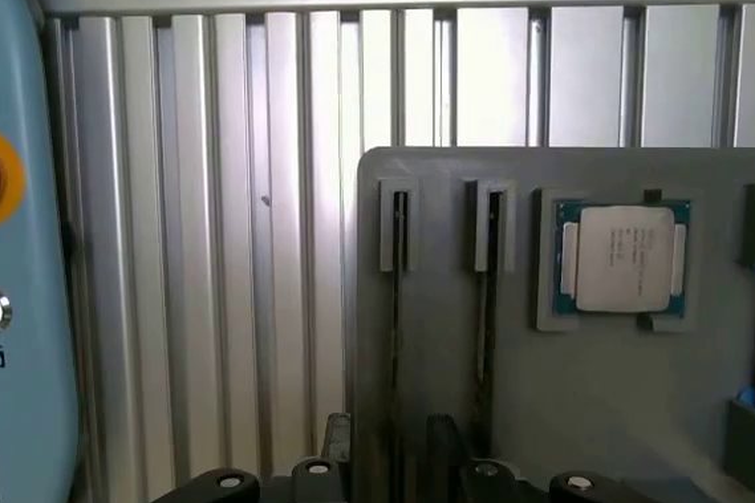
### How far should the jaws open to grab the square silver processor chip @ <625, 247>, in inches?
~1.5 inches

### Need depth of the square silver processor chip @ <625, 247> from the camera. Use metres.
~0.205 metres

